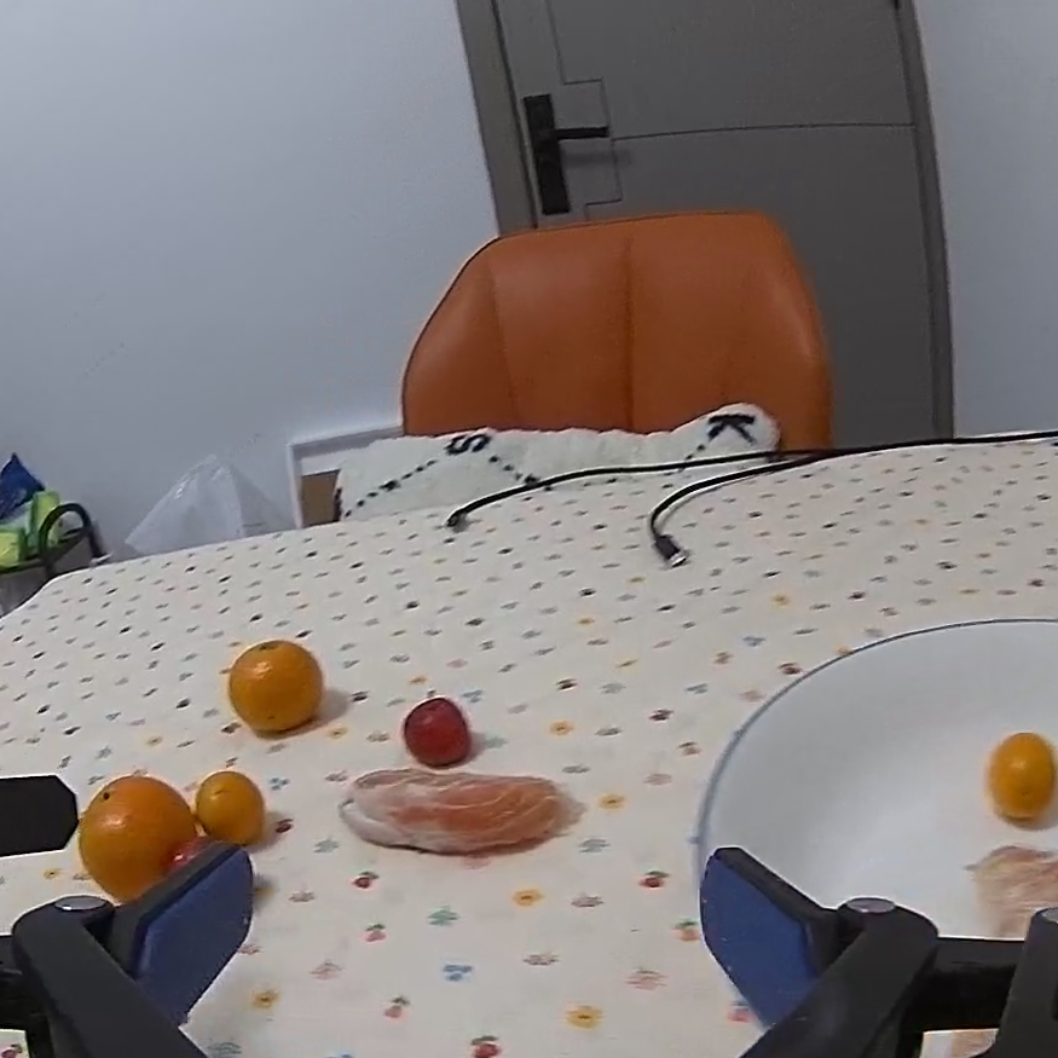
For someone standing in front of the camera and facing it, is the white plate @ (x=855, y=784) to their left or right?
left
If one arm comes in from the left edge of the photo and another from the right, which arm is farther from the white plate @ (x=855, y=784), left or right?
left
